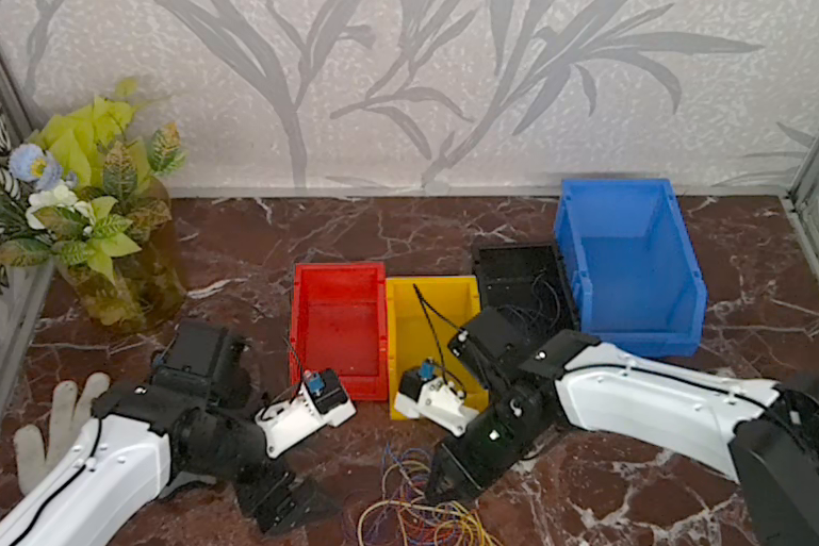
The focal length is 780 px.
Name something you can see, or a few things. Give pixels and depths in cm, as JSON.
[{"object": "artificial plant in vase", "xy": [79, 194], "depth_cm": 91.3}]
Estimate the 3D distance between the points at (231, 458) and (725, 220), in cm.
85.4
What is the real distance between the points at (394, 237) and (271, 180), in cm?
23.4
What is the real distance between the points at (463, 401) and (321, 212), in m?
0.48
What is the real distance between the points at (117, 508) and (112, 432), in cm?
5.9
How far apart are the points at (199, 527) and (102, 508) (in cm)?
40.1
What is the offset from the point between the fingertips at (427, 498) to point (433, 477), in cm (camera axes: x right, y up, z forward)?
0.6, 2.9, -2.0
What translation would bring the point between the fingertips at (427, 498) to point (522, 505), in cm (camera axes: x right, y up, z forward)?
11.2, -2.1, 4.6
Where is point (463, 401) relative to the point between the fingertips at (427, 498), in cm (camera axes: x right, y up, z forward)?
3.7, 11.4, -3.8
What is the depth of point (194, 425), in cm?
62.3
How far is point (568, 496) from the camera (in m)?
0.92
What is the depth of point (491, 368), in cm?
74.9
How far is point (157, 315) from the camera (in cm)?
107.7
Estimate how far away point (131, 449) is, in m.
0.56
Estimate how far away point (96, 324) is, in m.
1.08
